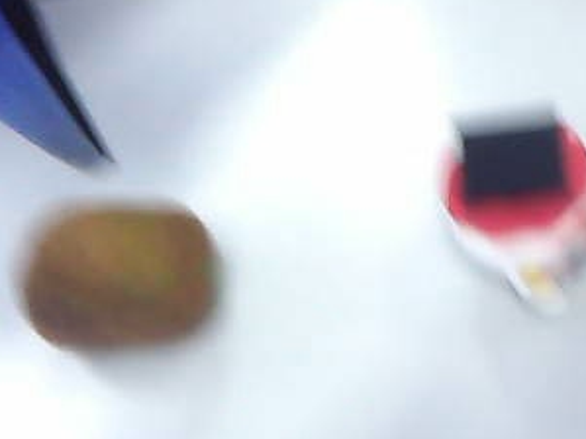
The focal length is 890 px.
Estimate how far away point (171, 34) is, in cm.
44.1
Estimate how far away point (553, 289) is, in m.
0.308
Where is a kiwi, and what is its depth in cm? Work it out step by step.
Pixel: (120, 277)
Edge pixels: (24, 280), (214, 275)
Apparent span = √((214 − 24)² + (280 − 275)²) = 190 px
Physical span ≈ 6.6 cm
Distance = focal length × physical span ÷ apparent span = 890 × 6.6 ÷ 190 = 30.9 cm
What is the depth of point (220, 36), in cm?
43.4
